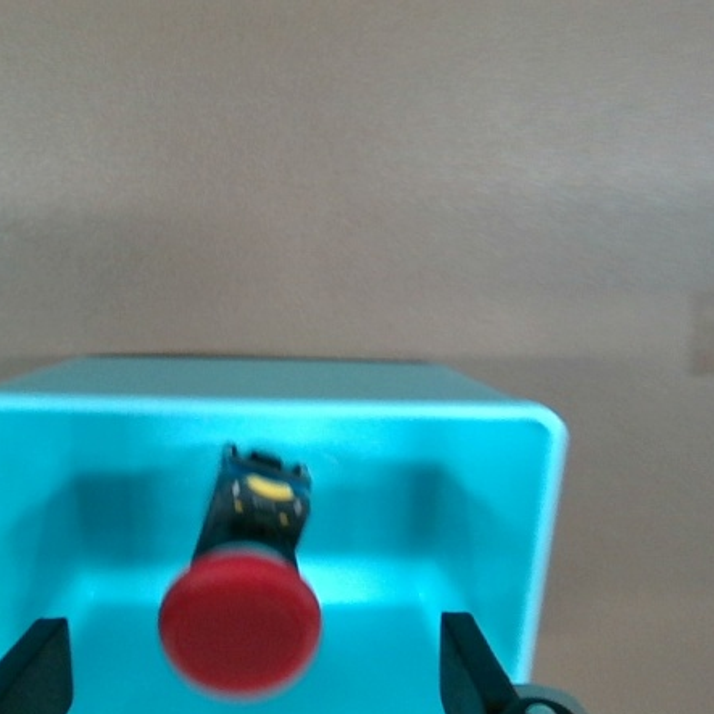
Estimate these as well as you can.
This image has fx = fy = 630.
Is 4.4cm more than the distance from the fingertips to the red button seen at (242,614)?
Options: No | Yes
Yes
